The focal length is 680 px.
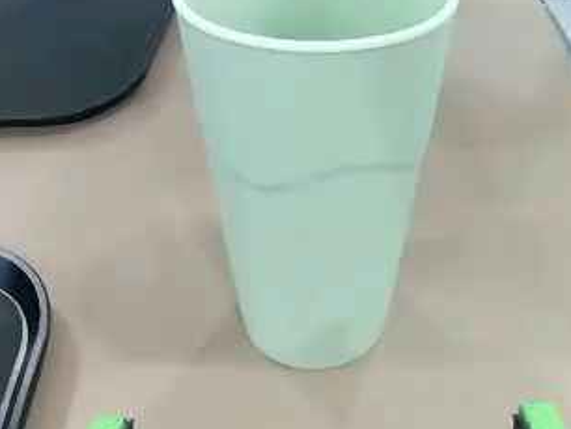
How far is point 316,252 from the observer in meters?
0.23

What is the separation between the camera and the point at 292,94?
185 millimetres

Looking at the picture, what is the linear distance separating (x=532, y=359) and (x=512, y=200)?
0.359 feet

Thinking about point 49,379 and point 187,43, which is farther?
point 49,379

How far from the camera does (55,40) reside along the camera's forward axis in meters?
0.52

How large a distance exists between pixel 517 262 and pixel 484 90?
163 millimetres

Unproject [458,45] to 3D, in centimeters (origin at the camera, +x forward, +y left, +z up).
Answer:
(49.6, -13.1, 13.0)

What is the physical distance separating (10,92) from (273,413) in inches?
12.70

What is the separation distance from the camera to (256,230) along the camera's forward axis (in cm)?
23.4

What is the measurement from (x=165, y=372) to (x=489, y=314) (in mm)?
151

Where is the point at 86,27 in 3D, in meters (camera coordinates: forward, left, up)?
(0.529, 0.165, 0.155)

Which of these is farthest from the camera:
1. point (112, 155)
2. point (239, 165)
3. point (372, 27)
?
point (112, 155)

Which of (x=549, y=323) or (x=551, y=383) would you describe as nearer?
(x=551, y=383)

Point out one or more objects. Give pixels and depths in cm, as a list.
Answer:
- tumbler [312, 144]: 19.7 cm

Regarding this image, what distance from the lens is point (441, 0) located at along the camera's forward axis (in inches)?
8.12

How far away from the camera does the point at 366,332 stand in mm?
278

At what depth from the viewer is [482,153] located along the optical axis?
0.39 metres

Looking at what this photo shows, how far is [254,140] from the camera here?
20.2cm
